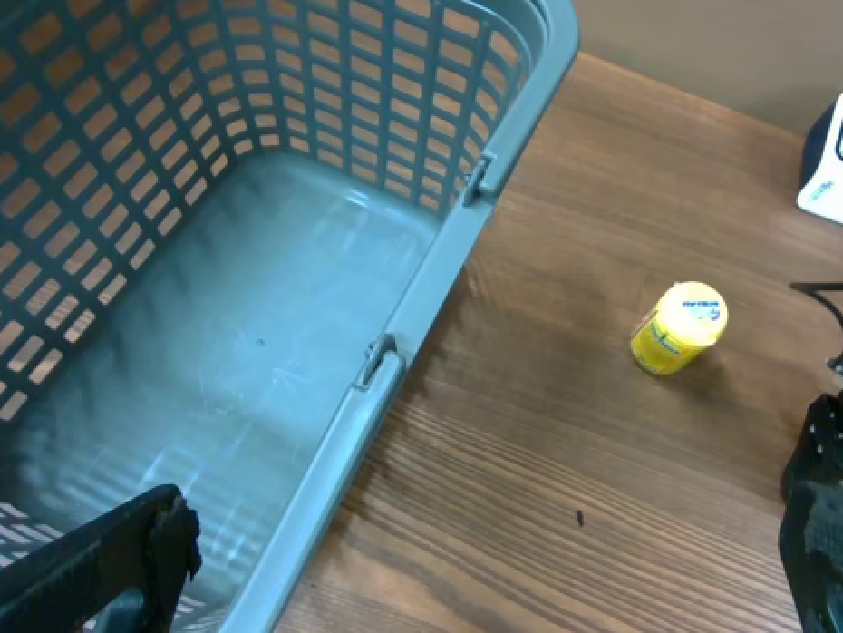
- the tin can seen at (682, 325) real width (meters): 0.053
